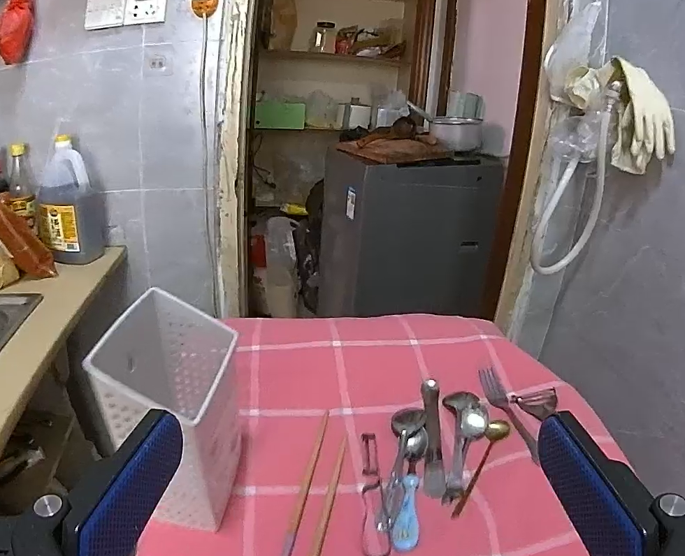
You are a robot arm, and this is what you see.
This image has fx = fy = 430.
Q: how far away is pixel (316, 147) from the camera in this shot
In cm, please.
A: 208 cm
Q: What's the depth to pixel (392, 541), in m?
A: 0.30 m
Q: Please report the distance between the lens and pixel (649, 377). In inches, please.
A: 28 in
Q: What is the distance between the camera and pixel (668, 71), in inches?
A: 24 in
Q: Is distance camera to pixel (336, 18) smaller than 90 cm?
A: no
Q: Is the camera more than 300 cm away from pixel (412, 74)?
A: no
